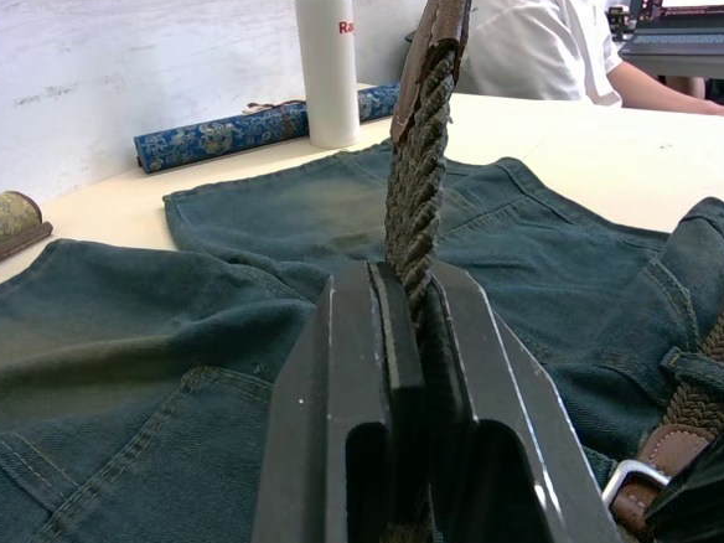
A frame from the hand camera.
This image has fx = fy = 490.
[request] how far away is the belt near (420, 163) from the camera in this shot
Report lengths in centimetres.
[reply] It's 7.7 cm away.
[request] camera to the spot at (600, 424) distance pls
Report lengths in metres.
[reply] Approximately 0.207 m.
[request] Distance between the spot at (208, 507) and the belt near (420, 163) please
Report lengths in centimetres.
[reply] Straight line: 18.6 cm.
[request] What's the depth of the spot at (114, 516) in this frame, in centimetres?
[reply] About 20.0 cm from the camera.
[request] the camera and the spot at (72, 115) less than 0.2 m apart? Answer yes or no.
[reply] no
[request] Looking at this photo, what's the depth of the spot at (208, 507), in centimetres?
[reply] About 20.2 cm.
